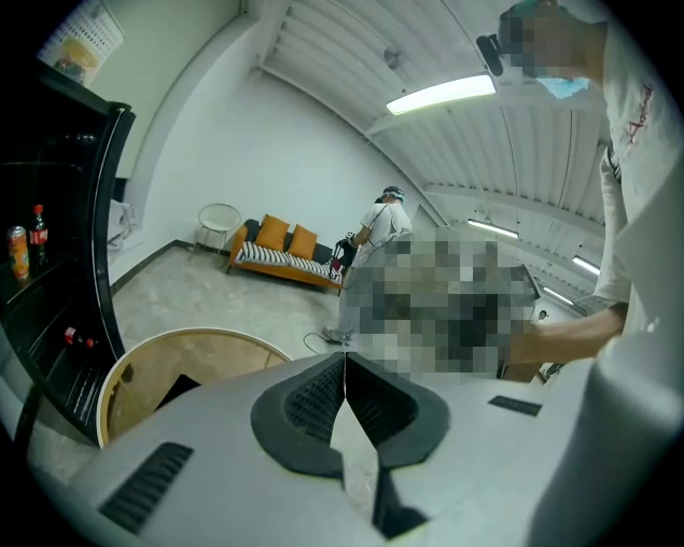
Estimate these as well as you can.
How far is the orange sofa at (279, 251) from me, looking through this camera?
Around 216.0 centimetres.
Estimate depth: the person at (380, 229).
Around 129.2 centimetres.
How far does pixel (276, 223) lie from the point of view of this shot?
Around 217.5 centimetres.
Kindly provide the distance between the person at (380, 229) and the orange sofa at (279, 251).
Around 146.9 centimetres.
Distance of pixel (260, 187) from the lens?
Around 205.0 centimetres.
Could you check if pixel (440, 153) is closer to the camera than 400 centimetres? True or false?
True.
